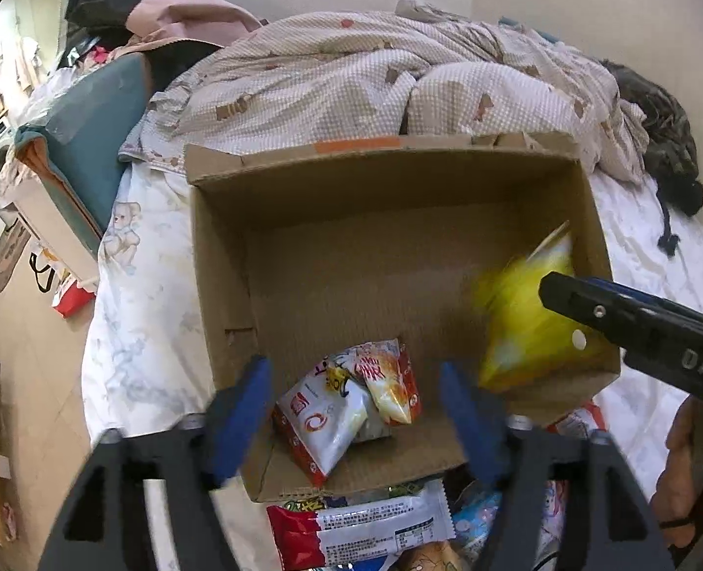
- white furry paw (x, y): no white furry paw in view
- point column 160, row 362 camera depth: 9.7 inches
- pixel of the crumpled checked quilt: column 352, row 82
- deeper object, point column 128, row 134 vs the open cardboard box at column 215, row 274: point column 128, row 134
